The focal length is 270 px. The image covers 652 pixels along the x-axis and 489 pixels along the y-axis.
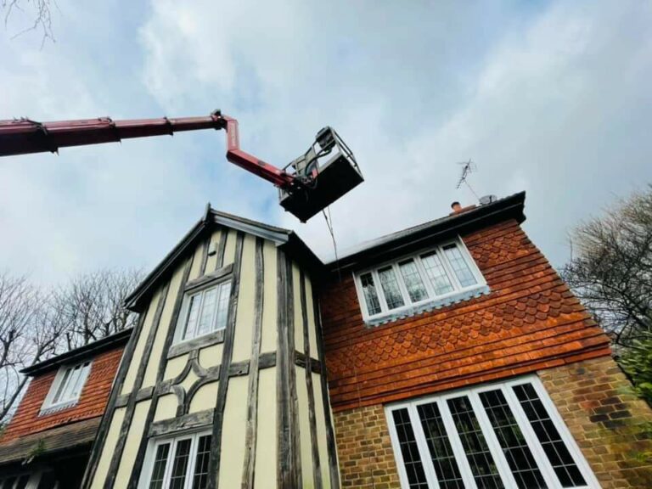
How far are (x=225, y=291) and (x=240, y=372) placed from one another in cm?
245

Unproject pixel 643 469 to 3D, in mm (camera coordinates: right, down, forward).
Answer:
(4505, 3182, 3859)

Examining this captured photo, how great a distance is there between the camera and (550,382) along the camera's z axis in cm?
479

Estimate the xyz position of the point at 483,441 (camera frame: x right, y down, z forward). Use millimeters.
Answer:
(2814, 3528, 4867)

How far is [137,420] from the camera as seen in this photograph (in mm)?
6133

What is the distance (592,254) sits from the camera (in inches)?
647

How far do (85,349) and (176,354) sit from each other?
6852mm

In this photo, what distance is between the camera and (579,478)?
4168 mm

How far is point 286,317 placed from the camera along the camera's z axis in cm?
575

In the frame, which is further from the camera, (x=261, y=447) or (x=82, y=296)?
(x=82, y=296)

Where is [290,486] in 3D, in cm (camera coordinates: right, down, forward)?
(-52, 356, 402)

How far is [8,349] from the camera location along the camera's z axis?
1744cm

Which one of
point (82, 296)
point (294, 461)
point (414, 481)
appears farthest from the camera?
point (82, 296)

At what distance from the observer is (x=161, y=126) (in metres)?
7.44

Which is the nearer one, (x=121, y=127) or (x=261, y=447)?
(x=261, y=447)

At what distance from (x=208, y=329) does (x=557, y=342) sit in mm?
7343

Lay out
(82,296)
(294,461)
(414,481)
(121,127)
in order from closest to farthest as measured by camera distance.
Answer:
(294,461)
(414,481)
(121,127)
(82,296)

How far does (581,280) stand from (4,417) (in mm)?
38145

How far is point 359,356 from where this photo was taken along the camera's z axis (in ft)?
21.4

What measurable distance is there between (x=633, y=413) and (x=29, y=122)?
11.0 metres

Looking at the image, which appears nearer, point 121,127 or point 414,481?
point 414,481

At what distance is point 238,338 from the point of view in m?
5.89

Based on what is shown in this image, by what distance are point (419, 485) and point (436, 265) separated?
14.6 feet
